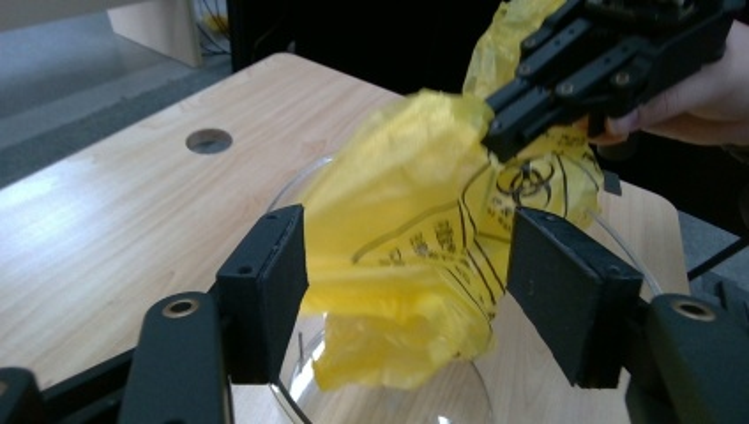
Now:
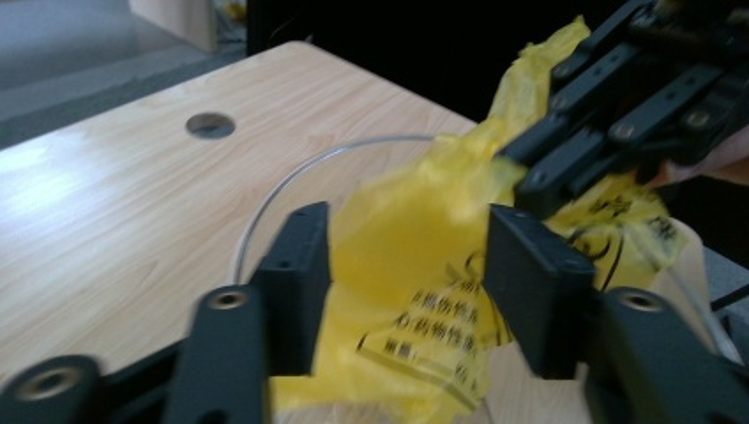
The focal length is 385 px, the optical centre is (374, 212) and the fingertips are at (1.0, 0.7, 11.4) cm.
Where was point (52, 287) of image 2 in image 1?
[82, 301]
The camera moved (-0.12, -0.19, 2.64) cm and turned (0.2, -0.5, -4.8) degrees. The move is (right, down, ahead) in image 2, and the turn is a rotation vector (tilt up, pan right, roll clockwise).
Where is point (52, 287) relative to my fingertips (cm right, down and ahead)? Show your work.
In image 1: (82, 301)
Lens distortion: small
With the camera's turn undone = (82, 301) rotated by (-0.2, 0.5, 4.8) degrees = (81, 277)
Disparity in x = 81 − 52 = 29 px
Pixels from centre = 81 − 374 = -293 px
Depth = (focal length × move right − pixels from centre × move ahead) ÷ disparity = (385 × (-0.12) − (-293) × 2.64) ÷ 29 = (-46.2 − (-773.52)) ÷ 29 = 727.32 ÷ 29 = 25.1 cm
Right of the camera ≈ -21.3 cm
Down from the camera ≈ 4.9 cm
Offset = (right, down, depth) − fingertips = (-21.3, 4.9, 25.1) − (1.0, 0.7, 11.4) = (-22.3, 4.2, 13.7) cm
If I closed now, would that point be between the fingertips? no
